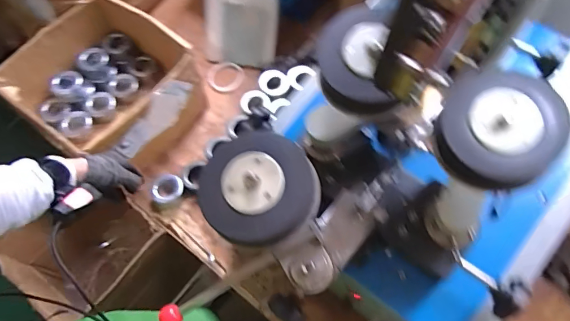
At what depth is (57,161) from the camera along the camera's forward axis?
0.571 m

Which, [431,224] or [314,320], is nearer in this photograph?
[431,224]

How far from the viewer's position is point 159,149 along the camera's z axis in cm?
93.8

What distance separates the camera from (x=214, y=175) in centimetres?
47.5

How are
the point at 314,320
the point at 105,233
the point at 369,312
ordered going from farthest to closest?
1. the point at 105,233
2. the point at 314,320
3. the point at 369,312

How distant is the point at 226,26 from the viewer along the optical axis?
1037 millimetres

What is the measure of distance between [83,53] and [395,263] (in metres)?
0.860

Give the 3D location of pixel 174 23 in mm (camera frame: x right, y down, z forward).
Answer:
(-306, -377, 1159)

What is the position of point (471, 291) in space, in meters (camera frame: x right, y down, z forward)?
(0.260, 0.183, 0.536)

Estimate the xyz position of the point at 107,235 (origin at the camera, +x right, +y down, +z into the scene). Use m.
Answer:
(-0.516, 0.221, 1.166)

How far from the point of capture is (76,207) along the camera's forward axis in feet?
1.787

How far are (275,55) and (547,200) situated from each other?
68.7 centimetres

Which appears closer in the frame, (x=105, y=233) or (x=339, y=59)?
(x=339, y=59)

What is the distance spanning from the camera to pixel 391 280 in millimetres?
588

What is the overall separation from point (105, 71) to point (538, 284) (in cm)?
106.1

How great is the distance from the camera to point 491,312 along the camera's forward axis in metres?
0.521

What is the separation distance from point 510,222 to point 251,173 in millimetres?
419

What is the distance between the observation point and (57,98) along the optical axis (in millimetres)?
982

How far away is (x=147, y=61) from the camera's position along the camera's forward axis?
103.4 centimetres

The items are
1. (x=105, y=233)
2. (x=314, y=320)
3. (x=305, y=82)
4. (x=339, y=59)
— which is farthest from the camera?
(x=105, y=233)

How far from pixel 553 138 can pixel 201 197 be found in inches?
15.30

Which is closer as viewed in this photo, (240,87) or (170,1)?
(240,87)

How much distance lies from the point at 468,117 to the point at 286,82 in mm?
600
